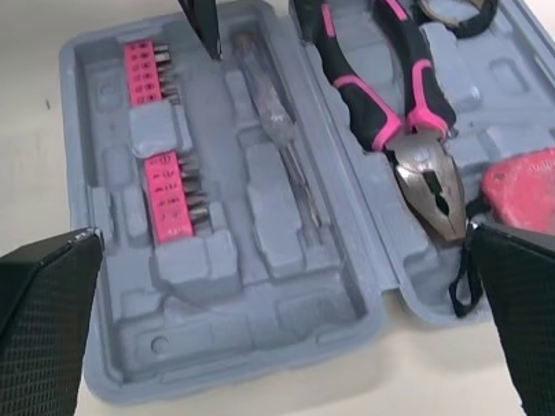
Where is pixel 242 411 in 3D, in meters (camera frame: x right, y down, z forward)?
(-0.014, 0.079, 0.213)

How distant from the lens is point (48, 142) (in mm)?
283

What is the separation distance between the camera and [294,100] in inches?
10.67

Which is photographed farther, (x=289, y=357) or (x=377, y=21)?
(x=377, y=21)

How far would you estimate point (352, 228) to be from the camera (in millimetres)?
239

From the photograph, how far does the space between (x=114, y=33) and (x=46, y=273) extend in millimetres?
253

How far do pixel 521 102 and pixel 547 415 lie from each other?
0.739ft

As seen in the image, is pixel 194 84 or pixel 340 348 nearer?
pixel 340 348

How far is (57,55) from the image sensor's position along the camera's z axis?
314 millimetres

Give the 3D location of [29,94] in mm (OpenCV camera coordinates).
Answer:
(-144, -66, 300)

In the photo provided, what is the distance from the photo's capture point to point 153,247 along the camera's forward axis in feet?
0.80

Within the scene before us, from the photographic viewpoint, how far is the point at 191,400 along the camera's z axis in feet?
0.70

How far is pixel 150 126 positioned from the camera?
0.868 ft

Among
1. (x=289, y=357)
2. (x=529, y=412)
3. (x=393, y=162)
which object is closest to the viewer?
(x=529, y=412)

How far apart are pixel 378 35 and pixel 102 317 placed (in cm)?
20.8

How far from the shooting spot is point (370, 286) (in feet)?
0.74

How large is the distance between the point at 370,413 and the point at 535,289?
0.14m

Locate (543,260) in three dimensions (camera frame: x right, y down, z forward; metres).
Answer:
(0.038, 0.007, 0.081)

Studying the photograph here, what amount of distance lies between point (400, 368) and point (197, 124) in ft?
0.49

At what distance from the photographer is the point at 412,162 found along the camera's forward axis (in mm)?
254

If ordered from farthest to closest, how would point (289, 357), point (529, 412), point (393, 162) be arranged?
1. point (393, 162)
2. point (289, 357)
3. point (529, 412)

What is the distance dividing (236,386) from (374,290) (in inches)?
2.66
